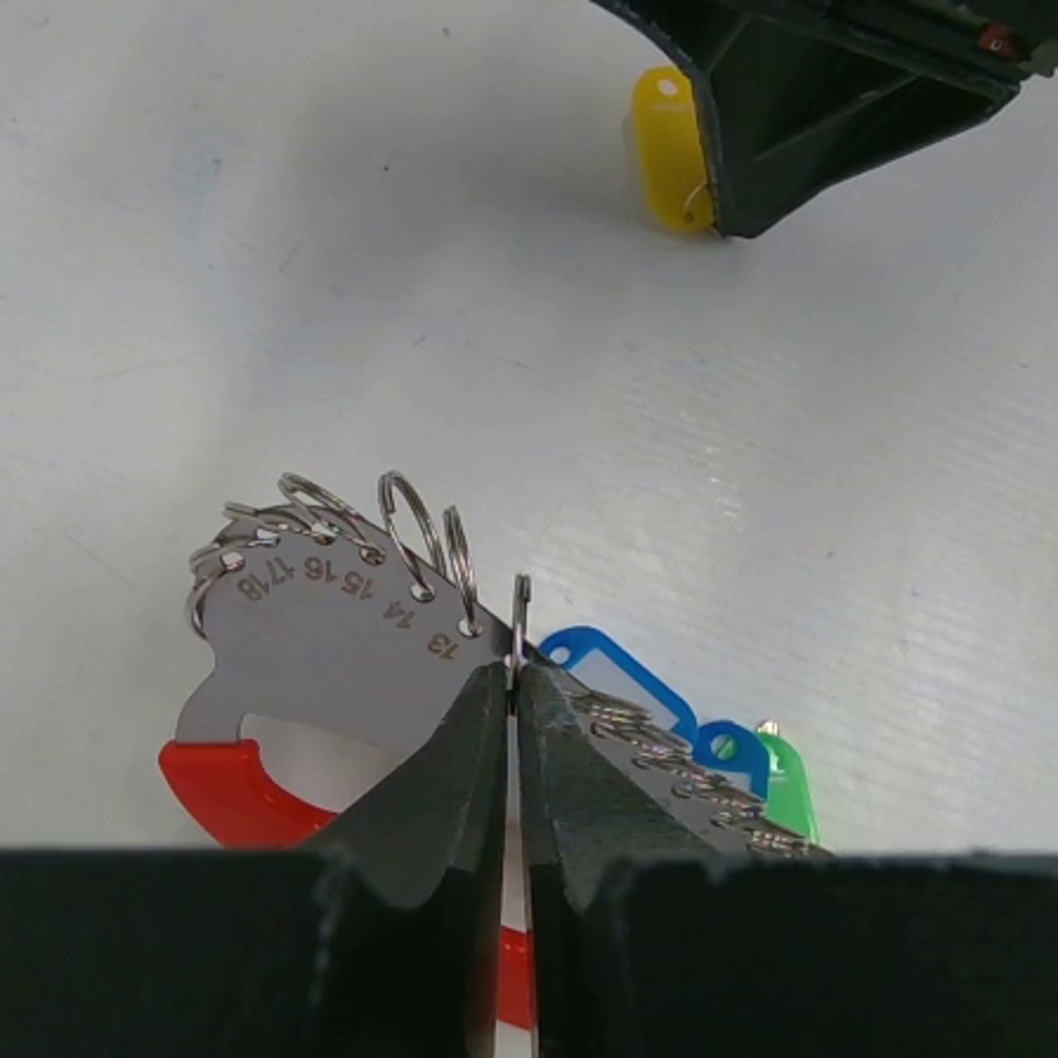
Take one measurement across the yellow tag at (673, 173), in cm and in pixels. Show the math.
True size ≈ 4.4 cm
Opposite edges: (654, 70), (685, 230)
Apparent size = √((685 − 654)² + (230 − 70)²) = 163 px
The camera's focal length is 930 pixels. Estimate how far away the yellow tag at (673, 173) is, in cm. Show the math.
Depth = focal length × true size ÷ apparent size = 930 × 4.4 ÷ 163 = 25.1 cm
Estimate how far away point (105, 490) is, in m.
0.23
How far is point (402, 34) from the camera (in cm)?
26.5
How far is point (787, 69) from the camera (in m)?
0.18
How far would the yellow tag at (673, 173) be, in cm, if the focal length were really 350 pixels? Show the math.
Depth = focal length × true size ÷ apparent size = 350 × 4.4 ÷ 163 = 9.4 cm
